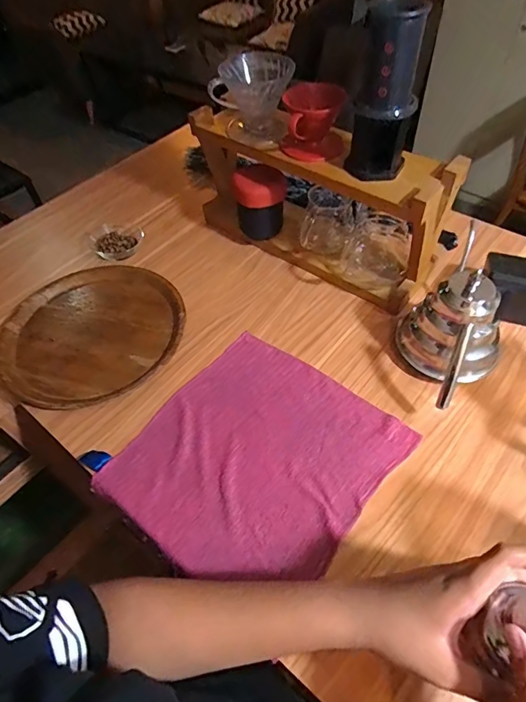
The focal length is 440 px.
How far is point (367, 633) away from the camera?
0.352 meters

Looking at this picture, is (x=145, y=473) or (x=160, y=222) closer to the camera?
(x=145, y=473)

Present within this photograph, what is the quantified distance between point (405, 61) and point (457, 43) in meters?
1.866

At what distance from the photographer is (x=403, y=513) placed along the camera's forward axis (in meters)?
0.520

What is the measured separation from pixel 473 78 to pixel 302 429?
2.123 m

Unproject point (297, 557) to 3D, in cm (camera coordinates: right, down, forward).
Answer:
(3.9, 23.4, 49.4)

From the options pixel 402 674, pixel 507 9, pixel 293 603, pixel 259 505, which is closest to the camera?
pixel 293 603

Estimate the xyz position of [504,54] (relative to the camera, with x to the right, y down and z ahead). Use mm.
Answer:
(1036, -1274, 1875)

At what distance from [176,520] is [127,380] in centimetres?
22.7

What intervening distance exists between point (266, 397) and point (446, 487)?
26.0cm

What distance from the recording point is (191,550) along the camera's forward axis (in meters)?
0.507

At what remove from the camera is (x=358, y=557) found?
0.496 m

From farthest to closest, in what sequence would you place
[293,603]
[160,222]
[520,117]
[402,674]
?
[520,117] > [160,222] > [402,674] > [293,603]

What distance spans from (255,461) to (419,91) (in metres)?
2.236

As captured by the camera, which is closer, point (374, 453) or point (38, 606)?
point (38, 606)

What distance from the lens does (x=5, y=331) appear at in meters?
0.718

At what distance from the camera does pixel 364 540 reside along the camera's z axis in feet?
1.657

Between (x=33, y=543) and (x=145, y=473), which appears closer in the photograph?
(x=145, y=473)

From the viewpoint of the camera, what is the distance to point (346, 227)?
2.498 feet

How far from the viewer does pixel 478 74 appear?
1961mm

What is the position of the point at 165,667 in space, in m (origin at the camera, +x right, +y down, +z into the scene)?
(-0.083, 0.269, 0.371)

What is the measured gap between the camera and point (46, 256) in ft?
2.809

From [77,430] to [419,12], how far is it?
660 millimetres
